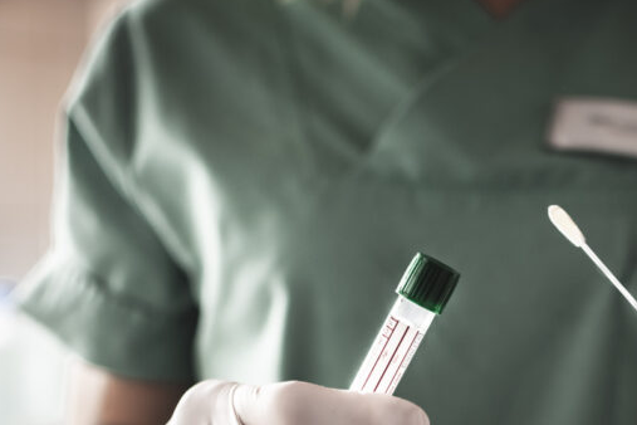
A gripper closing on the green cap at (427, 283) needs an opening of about 1.9cm.
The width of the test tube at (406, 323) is 1.5cm.
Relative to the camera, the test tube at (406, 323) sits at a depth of 51.8cm.
